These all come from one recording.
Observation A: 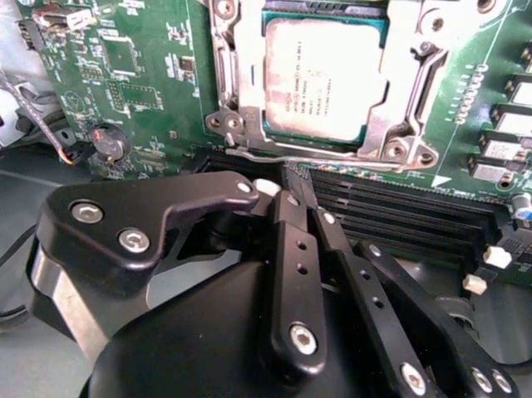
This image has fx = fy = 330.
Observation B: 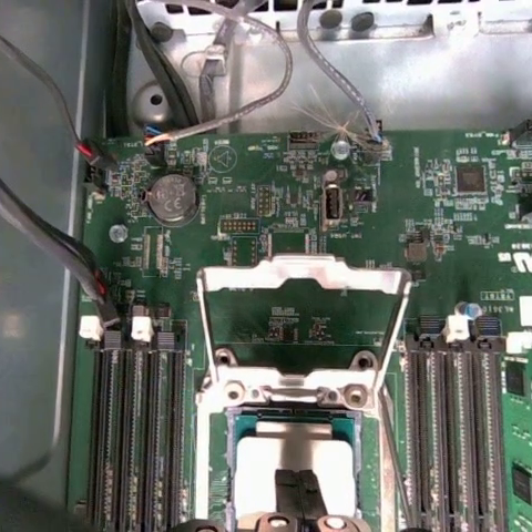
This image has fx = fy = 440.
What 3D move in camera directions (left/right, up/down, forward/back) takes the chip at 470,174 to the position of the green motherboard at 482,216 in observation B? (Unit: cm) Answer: 0.4 cm to the right, 1.7 cm down, 0.2 cm back
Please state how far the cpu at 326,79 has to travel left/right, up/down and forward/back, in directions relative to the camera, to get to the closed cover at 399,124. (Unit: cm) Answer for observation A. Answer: 2.8 cm to the right, 1.6 cm down, 0.5 cm forward
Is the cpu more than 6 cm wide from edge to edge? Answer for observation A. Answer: nope
